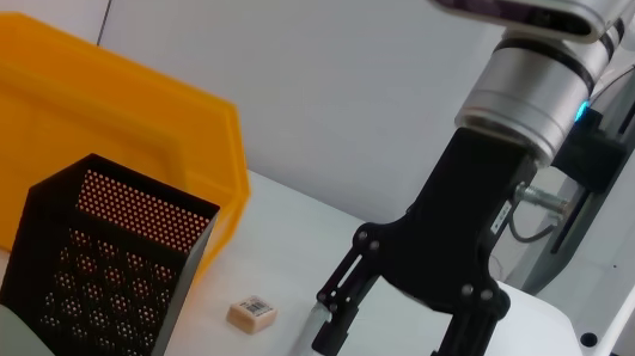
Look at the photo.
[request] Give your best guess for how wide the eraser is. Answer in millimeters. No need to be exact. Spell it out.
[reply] Thirty-two millimetres
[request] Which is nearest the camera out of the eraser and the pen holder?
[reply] The pen holder
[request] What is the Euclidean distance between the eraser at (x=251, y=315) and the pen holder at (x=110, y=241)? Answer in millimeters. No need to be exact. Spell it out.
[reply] One hundred ninety-nine millimetres
